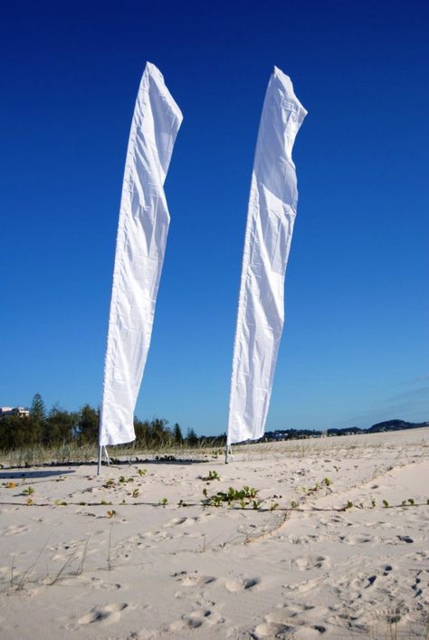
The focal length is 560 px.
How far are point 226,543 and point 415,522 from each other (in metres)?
2.37

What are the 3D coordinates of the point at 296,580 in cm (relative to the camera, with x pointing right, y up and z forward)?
(66, -210, 449)

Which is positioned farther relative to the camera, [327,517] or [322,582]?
[327,517]

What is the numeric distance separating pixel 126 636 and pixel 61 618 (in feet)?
1.77

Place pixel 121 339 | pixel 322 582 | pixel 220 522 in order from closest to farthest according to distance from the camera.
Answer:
pixel 322 582, pixel 220 522, pixel 121 339

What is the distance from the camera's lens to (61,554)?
17.6 ft

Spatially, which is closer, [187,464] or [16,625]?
[16,625]

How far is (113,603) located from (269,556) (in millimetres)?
1687

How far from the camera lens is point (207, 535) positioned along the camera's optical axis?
6.00 metres

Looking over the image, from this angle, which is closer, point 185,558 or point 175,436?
point 185,558

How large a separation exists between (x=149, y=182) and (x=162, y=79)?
2883 millimetres

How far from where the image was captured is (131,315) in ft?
38.9

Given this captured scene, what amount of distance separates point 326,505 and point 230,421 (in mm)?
5376

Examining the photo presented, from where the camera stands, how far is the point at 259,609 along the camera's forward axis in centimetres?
394

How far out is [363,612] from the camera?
3.84 meters

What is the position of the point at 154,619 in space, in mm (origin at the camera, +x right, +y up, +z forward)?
(-411, -2045, 3809)

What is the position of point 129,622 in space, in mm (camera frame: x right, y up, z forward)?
(-570, -2036, 3758)

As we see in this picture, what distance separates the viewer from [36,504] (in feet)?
26.1

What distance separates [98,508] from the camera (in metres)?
7.66

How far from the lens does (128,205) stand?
40.2 feet

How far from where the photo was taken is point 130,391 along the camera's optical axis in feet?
38.7

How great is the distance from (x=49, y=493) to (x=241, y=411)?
17.5ft

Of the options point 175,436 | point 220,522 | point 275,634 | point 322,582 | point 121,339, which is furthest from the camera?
point 175,436
